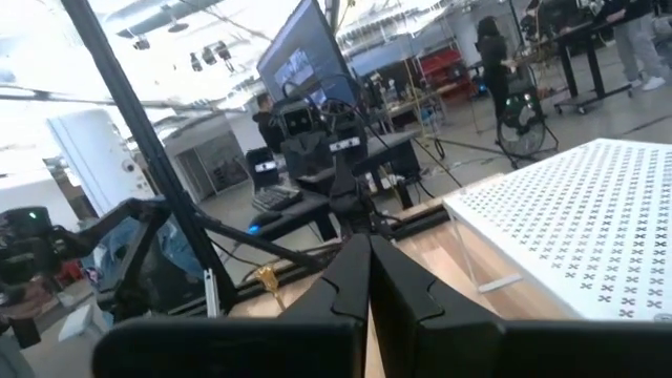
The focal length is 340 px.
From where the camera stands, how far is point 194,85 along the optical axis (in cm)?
468.8

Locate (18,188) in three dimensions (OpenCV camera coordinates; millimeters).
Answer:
(-3381, -7, 3604)

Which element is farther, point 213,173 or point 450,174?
point 213,173

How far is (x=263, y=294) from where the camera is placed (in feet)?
2.656

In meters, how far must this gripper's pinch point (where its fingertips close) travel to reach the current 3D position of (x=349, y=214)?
0.689

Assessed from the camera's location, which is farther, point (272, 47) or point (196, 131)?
point (196, 131)

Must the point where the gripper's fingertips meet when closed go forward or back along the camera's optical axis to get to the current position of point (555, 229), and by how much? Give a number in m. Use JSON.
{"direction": "forward", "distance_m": 0.196}

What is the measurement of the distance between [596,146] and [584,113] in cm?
443.4

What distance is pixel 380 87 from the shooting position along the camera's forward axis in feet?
15.952

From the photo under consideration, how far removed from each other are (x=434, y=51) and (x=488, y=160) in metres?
2.046

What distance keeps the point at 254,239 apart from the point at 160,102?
458.3cm

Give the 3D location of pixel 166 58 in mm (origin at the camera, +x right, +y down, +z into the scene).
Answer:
(-2254, -1728, 4493)

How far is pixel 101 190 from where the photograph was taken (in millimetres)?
3606

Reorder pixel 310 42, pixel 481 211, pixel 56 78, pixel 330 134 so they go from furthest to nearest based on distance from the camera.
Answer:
pixel 56 78 > pixel 310 42 > pixel 330 134 > pixel 481 211

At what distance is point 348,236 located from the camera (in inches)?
33.24

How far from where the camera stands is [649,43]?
12.079 ft

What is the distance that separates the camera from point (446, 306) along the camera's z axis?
6.2 centimetres

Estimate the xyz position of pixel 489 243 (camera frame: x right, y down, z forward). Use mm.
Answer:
(152, 54, 340)

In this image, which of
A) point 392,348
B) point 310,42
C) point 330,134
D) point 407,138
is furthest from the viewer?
point 407,138

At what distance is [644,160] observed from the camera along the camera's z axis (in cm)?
36.0

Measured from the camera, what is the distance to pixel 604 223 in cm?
28.6

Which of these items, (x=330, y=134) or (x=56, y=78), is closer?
(x=330, y=134)

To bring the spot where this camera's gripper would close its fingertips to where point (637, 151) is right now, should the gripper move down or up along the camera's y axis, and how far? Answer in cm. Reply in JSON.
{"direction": "up", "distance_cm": 6.1}

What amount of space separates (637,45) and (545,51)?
2.849ft

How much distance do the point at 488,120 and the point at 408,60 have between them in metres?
1.397

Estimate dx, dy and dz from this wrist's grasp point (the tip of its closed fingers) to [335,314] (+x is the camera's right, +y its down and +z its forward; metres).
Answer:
(-0.011, 0.003, -0.050)

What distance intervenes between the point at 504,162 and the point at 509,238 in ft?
11.881
